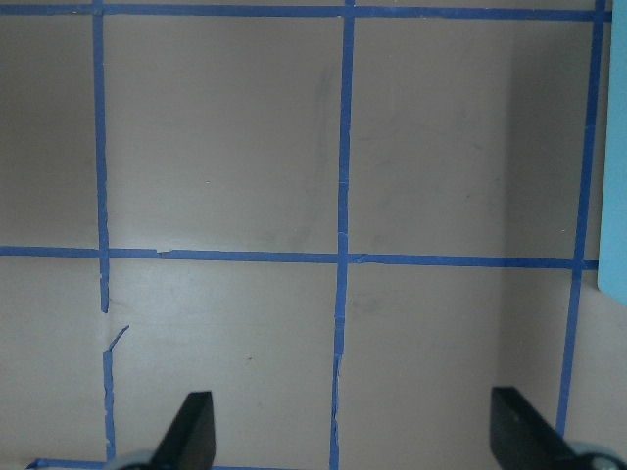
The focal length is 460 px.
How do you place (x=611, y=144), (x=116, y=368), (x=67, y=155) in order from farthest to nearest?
(x=116, y=368) → (x=67, y=155) → (x=611, y=144)

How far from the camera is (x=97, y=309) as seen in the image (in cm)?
48.2

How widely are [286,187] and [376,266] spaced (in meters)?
0.123

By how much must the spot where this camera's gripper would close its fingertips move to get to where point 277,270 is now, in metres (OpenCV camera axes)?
(-0.051, -0.021, 0.311)

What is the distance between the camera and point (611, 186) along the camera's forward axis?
0.435 meters

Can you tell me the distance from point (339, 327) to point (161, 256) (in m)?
0.200

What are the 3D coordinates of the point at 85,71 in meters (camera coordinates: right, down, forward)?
(-0.227, -0.161, 0.448)

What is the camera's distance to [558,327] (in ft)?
1.548

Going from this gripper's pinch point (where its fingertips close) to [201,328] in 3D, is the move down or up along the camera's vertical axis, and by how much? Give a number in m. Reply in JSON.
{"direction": "down", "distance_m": 0.041}

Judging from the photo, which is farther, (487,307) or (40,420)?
(40,420)

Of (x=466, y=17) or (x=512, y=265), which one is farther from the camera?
(x=512, y=265)

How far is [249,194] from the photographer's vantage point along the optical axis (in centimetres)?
46.1

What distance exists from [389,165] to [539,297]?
206 millimetres

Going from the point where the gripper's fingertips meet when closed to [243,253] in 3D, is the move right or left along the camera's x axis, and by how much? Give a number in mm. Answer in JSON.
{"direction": "left", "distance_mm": 86}

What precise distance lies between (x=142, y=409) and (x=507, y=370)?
0.395 meters

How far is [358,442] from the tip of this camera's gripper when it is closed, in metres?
0.376

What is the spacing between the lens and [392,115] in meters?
0.447

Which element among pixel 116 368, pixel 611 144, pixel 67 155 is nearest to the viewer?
pixel 611 144

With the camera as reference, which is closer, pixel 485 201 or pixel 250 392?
pixel 485 201

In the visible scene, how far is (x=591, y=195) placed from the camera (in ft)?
1.483

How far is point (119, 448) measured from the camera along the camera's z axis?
504 mm

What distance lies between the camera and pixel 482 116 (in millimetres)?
445

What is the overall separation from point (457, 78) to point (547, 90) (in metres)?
0.088

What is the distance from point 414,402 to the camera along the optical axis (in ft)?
1.599

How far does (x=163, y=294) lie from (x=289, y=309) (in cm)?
13.4

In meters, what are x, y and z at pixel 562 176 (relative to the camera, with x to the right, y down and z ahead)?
(0.245, -0.058, 0.451)

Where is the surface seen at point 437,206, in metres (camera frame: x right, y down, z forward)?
(0.122, -0.029, 0.458)
